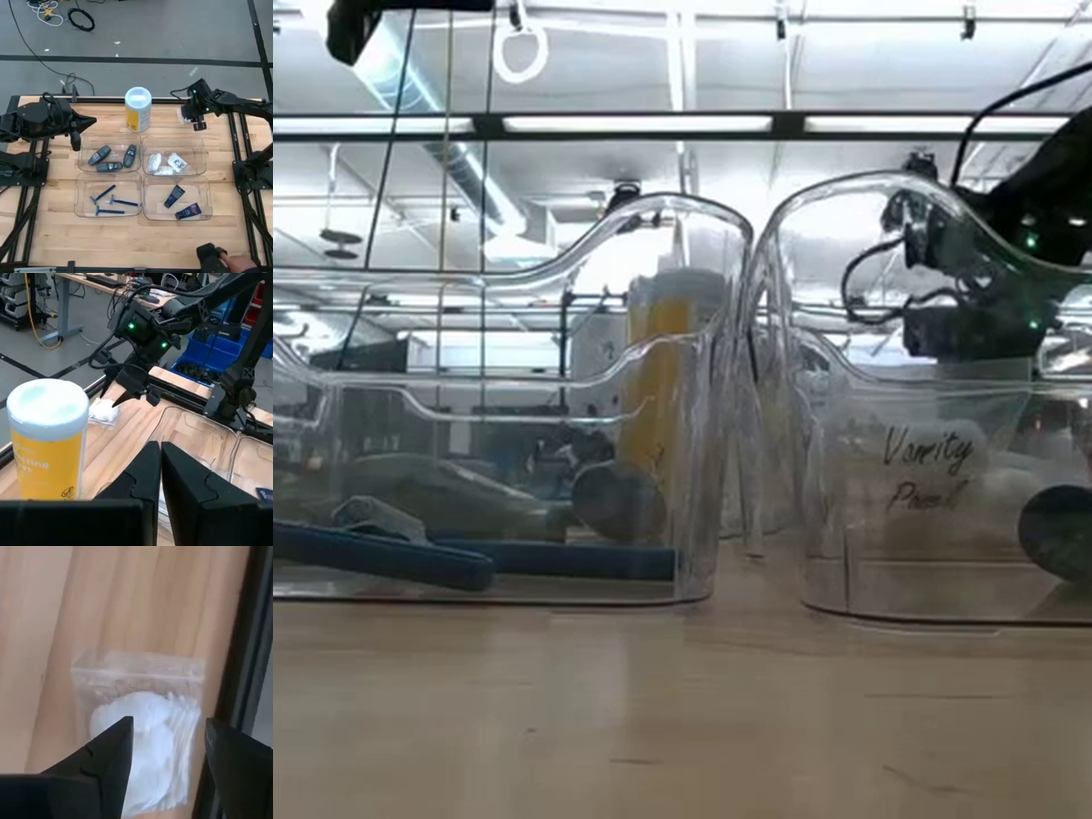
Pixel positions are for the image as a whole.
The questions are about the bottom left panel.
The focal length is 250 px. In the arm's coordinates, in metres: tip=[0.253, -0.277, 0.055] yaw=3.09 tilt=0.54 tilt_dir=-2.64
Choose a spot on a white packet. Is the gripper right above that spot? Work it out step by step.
White packet: pixel (142, 735)
Where the gripper would land: (127, 705)
Error right in the picture ≈ 0.010 m
Error up in the picture ≈ -0.021 m
Picture right, in the arm's axes = (cos(yaw), sin(yaw)) = (cos(3.09), sin(3.09)) = (-0.999, 0.052)
Picture up, in the arm's axes = (-sin(yaw), cos(yaw)) = (-0.052, -0.999)
Move = error right × picture right + error up × picture up = 0.010 × (-0.999, 0.052) + (-0.021) × (-0.052, -0.999) = (-0.009, 0.021) m
New position = tip + move = (0.253, -0.277) + (-0.009, 0.021) = (0.244, -0.256) m
Length of the move = √((-0.009)² + 0.021²) = 0.023 m
Lined up (within 0.02 m)? 0.023 ≥ 0.02, so no
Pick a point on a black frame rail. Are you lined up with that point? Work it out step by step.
Black frame rail: pixel (255, 660)
Where the gripper would land: (127, 705)
Error right in the picture ≈ 0.101 m
Error up in the picture ≈ 0.030 m
Picture right, in the arm's axes = (cos(yaw), sin(yaw)) = (cos(3.09), sin(3.09)) = (-0.999, 0.052)
Picture up, in the arm's axes = (-sin(yaw), cos(yaw)) = (-0.052, -0.999)
Move = error right × picture right + error up × picture up = 0.101 × (-0.999, 0.052) + 0.030 × (-0.052, -0.999) = (-0.102, -0.025) m
New position = tip + move = (0.253, -0.277) + (-0.102, -0.025) = (0.151, -0.302) m
Length of the move = √((-0.102)² + (-0.025)²) = 0.105 m
Lined up (within 0.02 m)? 0.105 ≥ 0.02, so no
